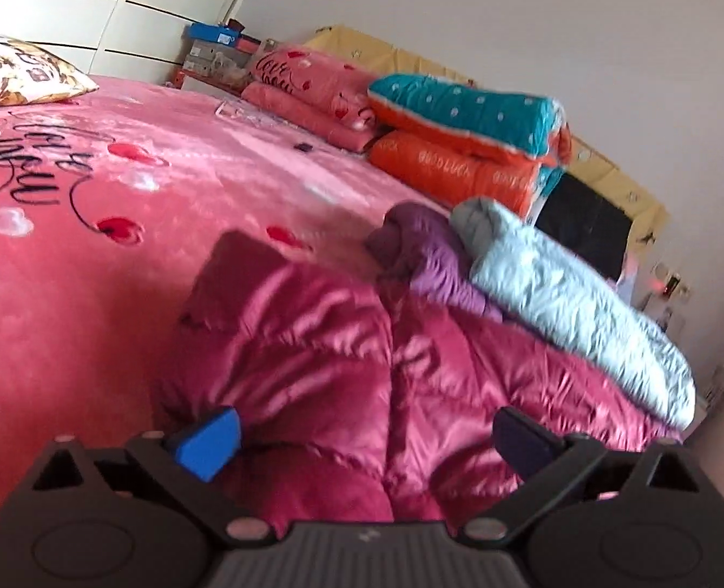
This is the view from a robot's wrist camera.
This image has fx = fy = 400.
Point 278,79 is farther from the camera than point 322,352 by 125.2 centimetres.
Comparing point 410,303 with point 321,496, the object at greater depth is point 410,303.
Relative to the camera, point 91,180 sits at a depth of 32.7 centimetres.
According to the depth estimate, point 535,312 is 38.6 centimetres from the camera.
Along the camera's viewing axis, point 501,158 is 114.1 centimetres out.
